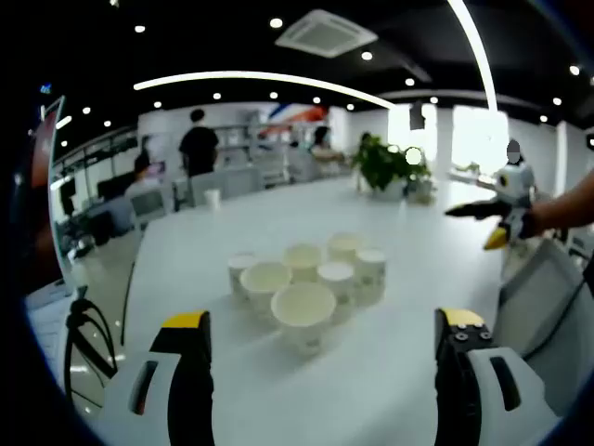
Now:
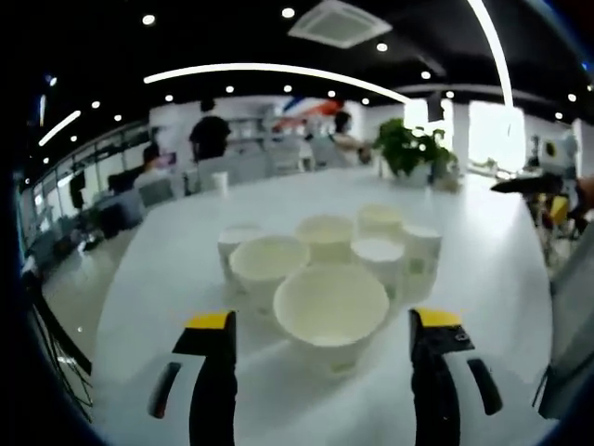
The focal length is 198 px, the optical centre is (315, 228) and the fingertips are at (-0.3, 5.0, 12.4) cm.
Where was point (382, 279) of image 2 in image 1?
[337, 291]
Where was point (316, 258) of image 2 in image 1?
[296, 278]
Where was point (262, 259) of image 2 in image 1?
[260, 279]
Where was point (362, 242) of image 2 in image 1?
[326, 266]
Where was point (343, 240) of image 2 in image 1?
[314, 265]
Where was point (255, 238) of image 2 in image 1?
[254, 263]
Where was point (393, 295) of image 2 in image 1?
[346, 302]
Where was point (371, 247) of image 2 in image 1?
[331, 270]
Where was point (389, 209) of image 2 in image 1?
[351, 237]
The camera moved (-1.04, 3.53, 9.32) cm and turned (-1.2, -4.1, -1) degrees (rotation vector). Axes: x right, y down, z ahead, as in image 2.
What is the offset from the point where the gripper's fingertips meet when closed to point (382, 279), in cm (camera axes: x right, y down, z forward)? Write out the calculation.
Match in image 1: (337, 291)
Lens distortion: too large to triangulate
Estimated depth ≈ 15.4 cm
Right of the camera ≈ 5.6 cm
Down from the camera ≈ 4.2 cm
From the fingertips = (right, down, depth) − fingertips = (5.6, 4.2, 15.4) − (-0.3, 5.0, 12.4) = (5.9, -0.8, 3.0) cm
Would the fingertips close on that exact spot? no
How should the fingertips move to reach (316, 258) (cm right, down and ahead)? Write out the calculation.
Match in image 1: (296, 278)
Lens distortion: too large to triangulate
Estimated depth ≈ 18.8 cm
Right of the camera = (x − centre x) × depth ÷ focal length = (316 − 315) × 18.8 ÷ 198 = 0.1 cm
Down from the camera = (y − centre y) × depth ÷ focal length = (258 − 228) × 18.8 ÷ 198 = 2.8 cm
From the fingertips = (right, down, depth) − fingertips = (0.1, 2.8, 18.8) − (-0.3, 5.0, 12.4) = (0.4, -2.2, 6.4) cm
Would the fingertips close on that exact spot? no
